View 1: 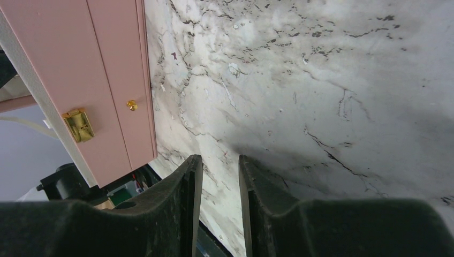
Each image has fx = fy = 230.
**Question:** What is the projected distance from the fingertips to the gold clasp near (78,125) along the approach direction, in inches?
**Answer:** 1.8 inches

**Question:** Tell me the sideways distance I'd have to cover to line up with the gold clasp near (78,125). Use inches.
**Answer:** Left by 4.7 inches

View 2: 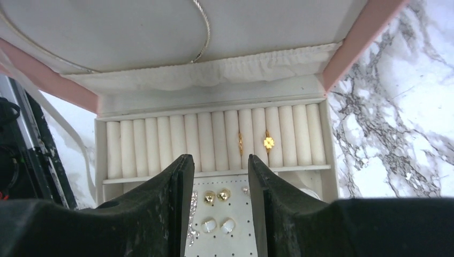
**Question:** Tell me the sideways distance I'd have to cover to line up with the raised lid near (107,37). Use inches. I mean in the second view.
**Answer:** Left by 2.8 inches

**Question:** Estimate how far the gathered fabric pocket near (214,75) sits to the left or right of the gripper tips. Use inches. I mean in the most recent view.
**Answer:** Left by 0.2 inches

